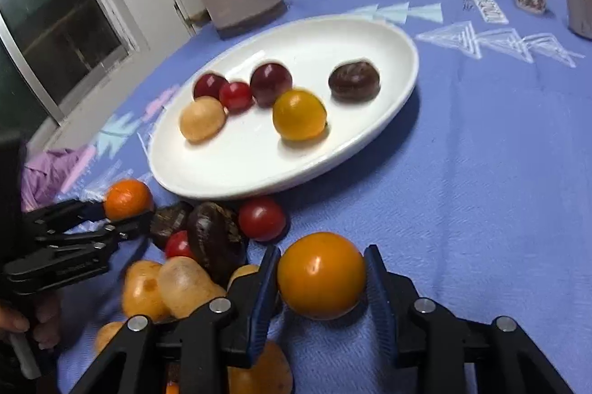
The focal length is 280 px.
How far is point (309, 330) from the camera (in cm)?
12.8
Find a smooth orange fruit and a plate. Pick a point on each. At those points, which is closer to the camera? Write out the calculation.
Smooth orange fruit: at (298, 112), depth ≈ 18.0 cm
Plate: at (246, 161), depth ≈ 21.0 cm
Depths: 18.0 < 21.0
Closer to the camera: smooth orange fruit
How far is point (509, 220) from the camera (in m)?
0.13
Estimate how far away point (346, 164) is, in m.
0.19
